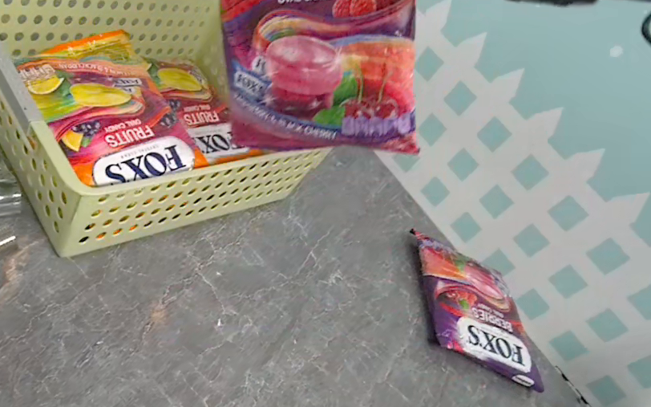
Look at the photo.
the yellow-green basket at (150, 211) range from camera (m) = 0.399
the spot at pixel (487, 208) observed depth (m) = 0.781
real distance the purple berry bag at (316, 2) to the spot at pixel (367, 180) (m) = 0.381
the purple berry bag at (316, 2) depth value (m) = 0.335
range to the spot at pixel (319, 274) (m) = 0.539
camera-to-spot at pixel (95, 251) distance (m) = 0.394
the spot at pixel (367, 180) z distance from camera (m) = 0.703
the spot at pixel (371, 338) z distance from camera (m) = 0.524
